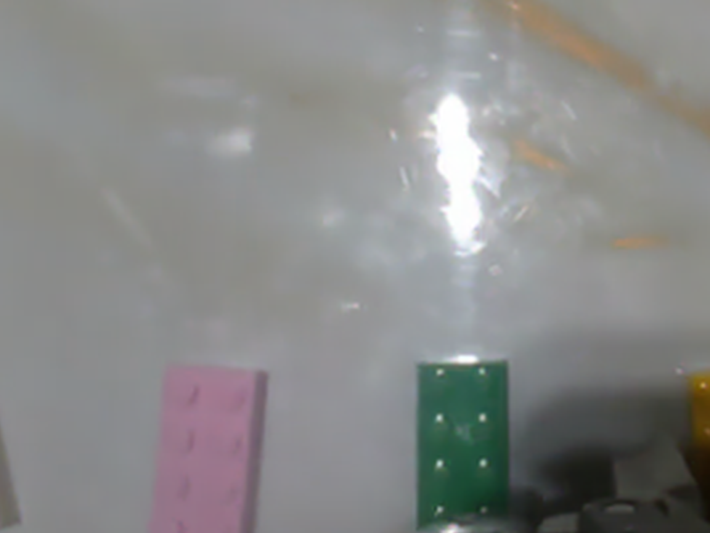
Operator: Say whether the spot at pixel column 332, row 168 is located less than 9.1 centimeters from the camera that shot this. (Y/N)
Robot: N.
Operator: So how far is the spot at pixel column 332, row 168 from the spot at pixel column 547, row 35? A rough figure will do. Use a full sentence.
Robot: The segment joining the spot at pixel column 332, row 168 and the spot at pixel column 547, row 35 has a length of 5 centimeters.
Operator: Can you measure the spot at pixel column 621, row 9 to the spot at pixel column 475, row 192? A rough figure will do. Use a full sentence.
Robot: A straight line from the spot at pixel column 621, row 9 to the spot at pixel column 475, row 192 would be 4 centimeters long.
